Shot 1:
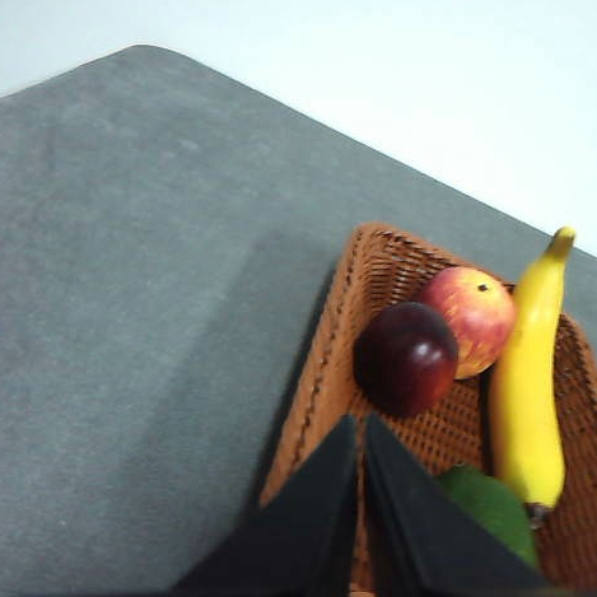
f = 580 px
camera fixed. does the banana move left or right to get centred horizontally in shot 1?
left
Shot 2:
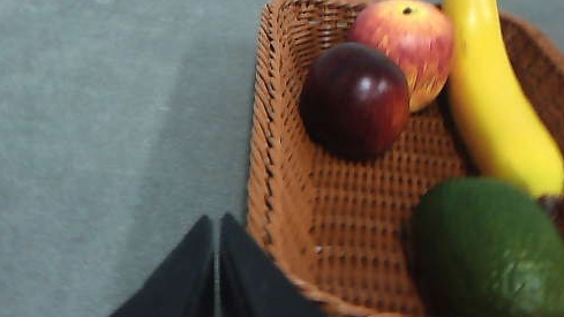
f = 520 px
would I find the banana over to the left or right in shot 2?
right
